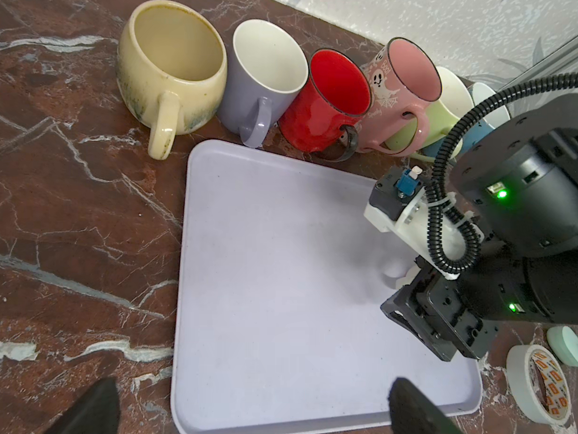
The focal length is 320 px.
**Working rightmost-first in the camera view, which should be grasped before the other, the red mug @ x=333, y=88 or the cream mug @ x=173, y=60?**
the red mug

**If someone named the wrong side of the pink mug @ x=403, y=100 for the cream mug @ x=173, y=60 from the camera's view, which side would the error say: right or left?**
right

